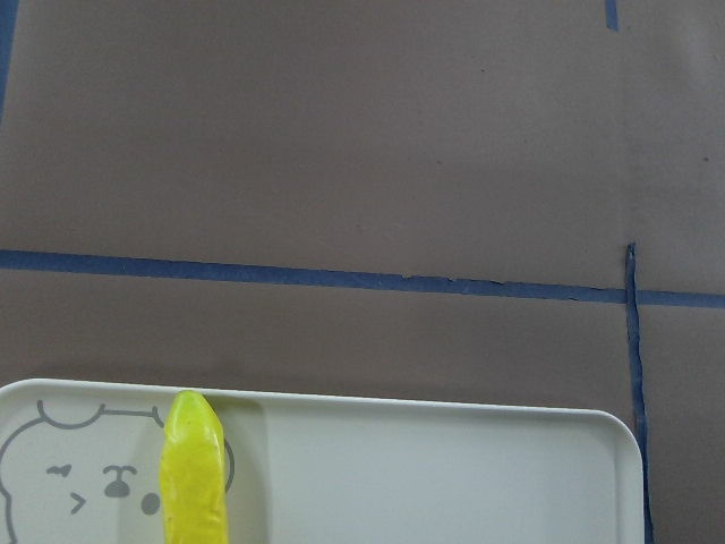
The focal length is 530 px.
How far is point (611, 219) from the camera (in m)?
0.37
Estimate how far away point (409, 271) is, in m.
0.33
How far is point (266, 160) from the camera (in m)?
0.32
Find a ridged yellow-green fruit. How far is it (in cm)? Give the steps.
Location: (193, 476)
Opposite edges: (160, 469), (225, 466)
Span in pixels = √((225 − 160)² + (469 − 466)²) = 65 px
Real span ≈ 3.0 cm
Depth = focal length × real span ÷ span in pixels = 530 × 3.0 ÷ 65 = 24.5 cm
